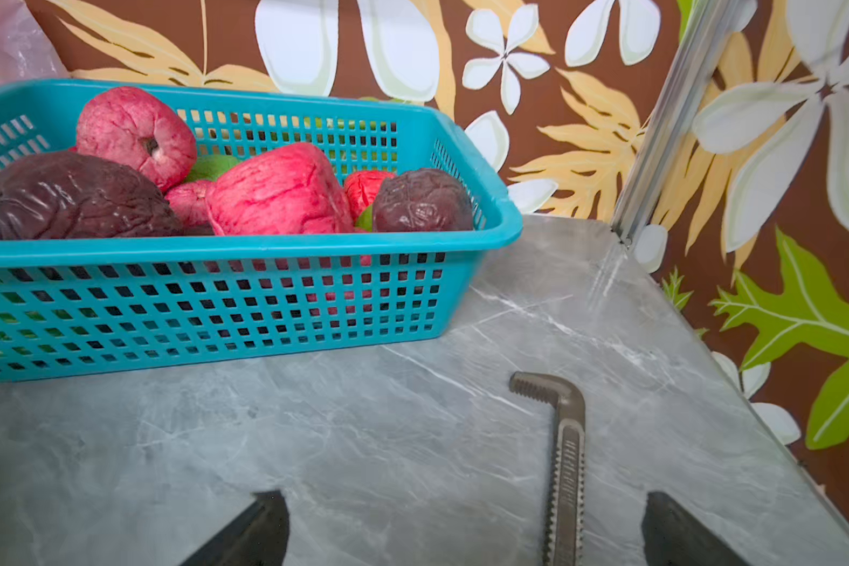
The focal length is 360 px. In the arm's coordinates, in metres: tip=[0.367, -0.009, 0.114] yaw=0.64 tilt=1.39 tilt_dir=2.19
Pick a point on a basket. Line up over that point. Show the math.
Basket: pixel (198, 249)
Where the gripper would land: below the picture
Offset right in the picture: about -0.120 m
Offset up in the picture: about 0.095 m
Picture right, in the arm's axes = (cos(yaw), sin(yaw)) = (cos(0.64), sin(0.64)) = (0.802, 0.597)
Picture up, in the arm's axes = (-sin(yaw), cos(yaw)) = (-0.597, 0.802)
Move = offset right * picture right + offset up * picture up = -0.120 * (0.802, 0.597) + 0.095 * (-0.597, 0.802) = (-0.153, 0.005) m
Target = tip + move = (0.367, -0.009) + (-0.153, 0.005) = (0.214, -0.004) m
Distance to move = sqrt((-0.153)^2 + 0.005^2) = 0.153 m
Lined up to begin with (within 0.02 m)? 0.153 >= 0.02, so no
